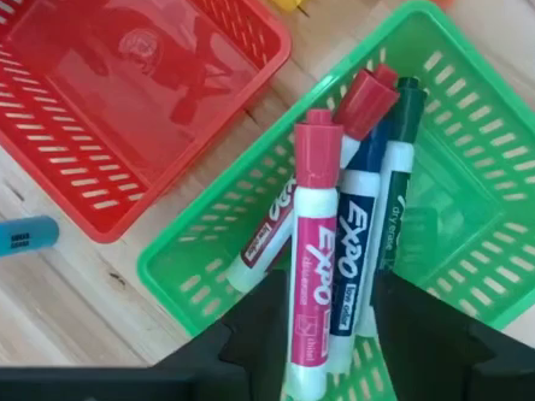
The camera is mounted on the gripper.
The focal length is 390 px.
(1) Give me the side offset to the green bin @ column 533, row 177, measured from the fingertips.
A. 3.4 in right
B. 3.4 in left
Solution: A. 3.4 in right
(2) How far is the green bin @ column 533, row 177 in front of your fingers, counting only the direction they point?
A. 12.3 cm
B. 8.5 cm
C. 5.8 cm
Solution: C. 5.8 cm
